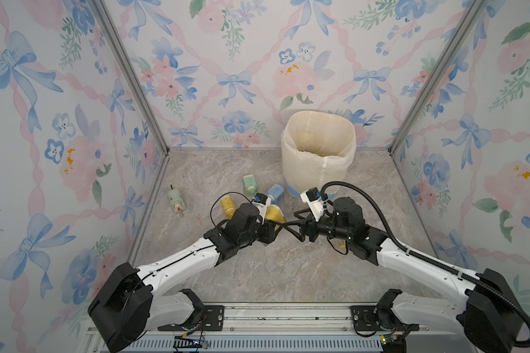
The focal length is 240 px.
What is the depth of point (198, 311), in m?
0.656
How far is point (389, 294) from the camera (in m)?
0.692
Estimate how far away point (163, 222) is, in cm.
97.2
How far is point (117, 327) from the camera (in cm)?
40.4
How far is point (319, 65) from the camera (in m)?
0.934
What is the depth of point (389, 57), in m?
0.906
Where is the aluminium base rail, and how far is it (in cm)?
(248, 327), 74.9 cm
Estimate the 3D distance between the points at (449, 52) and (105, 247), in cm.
138.6
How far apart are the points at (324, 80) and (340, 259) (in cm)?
71.1
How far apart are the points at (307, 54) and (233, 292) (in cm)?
90.3
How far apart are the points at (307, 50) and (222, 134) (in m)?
0.551
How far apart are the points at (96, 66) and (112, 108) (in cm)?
14.2
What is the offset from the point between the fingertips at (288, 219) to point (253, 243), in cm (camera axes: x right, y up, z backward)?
-11.0, -6.1, 5.6
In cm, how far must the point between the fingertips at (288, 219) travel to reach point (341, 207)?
20.2
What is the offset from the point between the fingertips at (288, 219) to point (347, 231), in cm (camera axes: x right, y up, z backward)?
13.6, -0.1, 15.0
